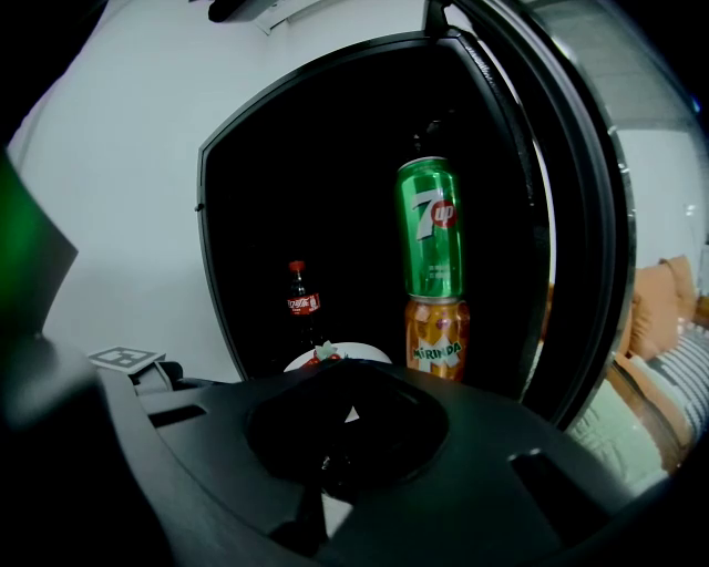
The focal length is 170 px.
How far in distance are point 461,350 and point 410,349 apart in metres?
0.042

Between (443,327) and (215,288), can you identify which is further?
(215,288)

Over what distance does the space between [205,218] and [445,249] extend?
0.844ft

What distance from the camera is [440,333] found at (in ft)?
0.377

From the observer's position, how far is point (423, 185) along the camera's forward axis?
9.9 centimetres

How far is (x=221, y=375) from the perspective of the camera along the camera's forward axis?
0.630 feet

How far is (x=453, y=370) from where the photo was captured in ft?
0.381

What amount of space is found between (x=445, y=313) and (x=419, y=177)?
0.322ft

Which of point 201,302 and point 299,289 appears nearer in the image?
point 201,302

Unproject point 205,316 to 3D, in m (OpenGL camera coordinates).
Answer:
(-0.201, -0.047, -0.179)

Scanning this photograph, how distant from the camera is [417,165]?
0.100 meters

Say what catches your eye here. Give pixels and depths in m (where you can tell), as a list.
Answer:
- orange Mirinda can (437, 338): 0.116 m
- plate (357, 356)
- cola bottle (301, 301): 0.254 m

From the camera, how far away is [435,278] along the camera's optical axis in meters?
0.110

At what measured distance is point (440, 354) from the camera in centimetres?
11.6

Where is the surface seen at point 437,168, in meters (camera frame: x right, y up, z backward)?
(0.056, 0.077, -0.095)

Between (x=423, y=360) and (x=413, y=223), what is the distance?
108mm

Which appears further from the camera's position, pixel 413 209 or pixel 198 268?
pixel 198 268

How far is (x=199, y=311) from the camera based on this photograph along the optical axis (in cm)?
17.5
